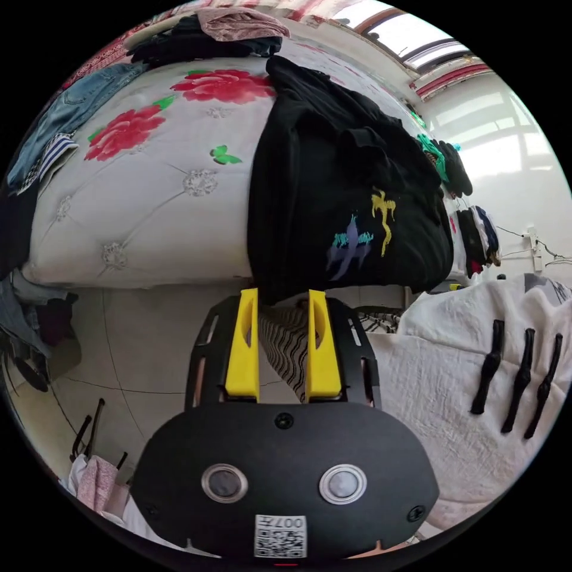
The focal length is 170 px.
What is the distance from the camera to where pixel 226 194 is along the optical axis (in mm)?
139

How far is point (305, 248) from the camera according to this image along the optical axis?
0.578 ft

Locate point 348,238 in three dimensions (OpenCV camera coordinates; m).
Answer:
(0.068, -0.062, 0.180)

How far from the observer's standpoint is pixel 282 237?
163 millimetres

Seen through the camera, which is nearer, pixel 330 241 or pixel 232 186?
pixel 232 186

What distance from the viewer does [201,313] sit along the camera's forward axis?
0.724 meters

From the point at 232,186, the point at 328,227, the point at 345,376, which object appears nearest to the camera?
the point at 345,376

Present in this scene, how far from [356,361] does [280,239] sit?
0.132 meters

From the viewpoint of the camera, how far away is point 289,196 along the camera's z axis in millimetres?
152

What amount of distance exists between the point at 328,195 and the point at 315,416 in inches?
7.80

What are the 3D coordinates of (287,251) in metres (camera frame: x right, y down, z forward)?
(-0.001, -0.043, 0.173)

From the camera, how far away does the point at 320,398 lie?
0.201 ft

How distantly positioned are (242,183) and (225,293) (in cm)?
69.2

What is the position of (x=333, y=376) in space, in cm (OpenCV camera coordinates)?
(1.9, 3.7, 6.6)

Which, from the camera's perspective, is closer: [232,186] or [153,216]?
[153,216]

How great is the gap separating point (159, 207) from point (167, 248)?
0.136 feet

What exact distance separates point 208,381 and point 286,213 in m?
0.153

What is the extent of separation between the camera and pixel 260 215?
0.505 feet

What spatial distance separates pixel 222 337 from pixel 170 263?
0.364 ft

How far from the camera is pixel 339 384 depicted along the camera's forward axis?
6.3 centimetres

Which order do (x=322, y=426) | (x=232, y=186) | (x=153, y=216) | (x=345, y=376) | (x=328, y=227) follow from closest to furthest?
1. (x=322, y=426)
2. (x=345, y=376)
3. (x=153, y=216)
4. (x=232, y=186)
5. (x=328, y=227)

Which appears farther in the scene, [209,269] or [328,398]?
[209,269]

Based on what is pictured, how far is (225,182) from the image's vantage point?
5.41 inches
